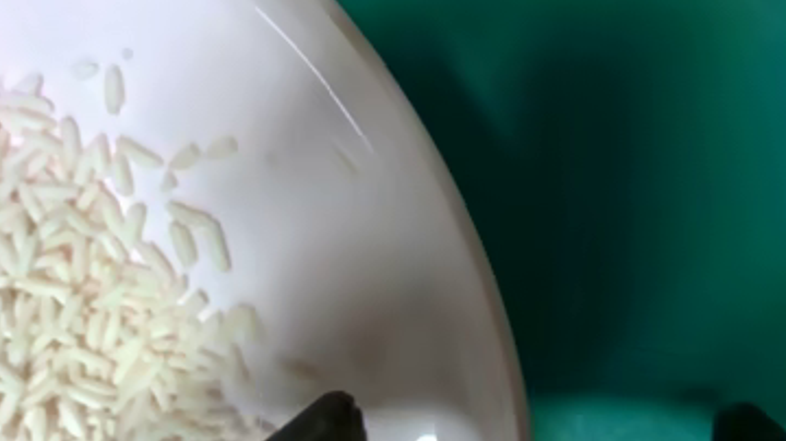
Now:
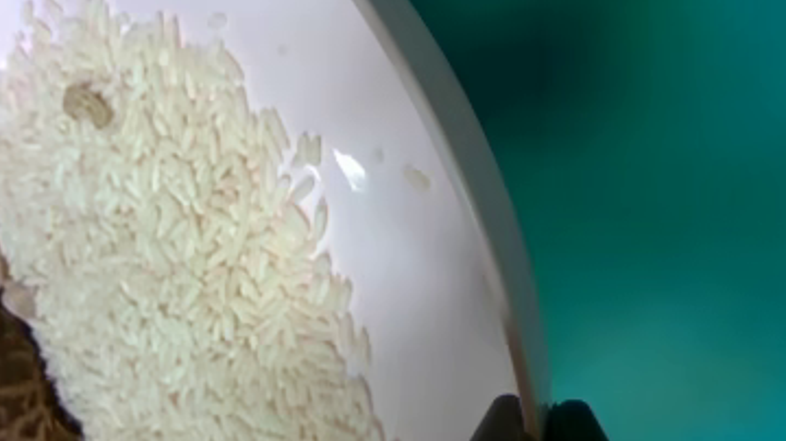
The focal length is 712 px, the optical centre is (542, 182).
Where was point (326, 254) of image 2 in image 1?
moved
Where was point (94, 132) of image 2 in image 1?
moved
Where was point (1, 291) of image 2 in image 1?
out of view
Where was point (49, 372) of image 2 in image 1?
out of view
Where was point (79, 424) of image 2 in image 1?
out of view
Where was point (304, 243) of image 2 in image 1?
moved
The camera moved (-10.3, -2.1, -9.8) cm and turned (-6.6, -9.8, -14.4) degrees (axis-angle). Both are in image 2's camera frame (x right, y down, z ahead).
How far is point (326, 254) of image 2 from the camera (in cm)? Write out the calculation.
In image 1: it moved, so can't triangulate
Estimated depth ~ 13.1 cm
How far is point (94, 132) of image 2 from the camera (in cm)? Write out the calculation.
In image 1: it moved, so can't triangulate
Estimated depth ~ 14.5 cm
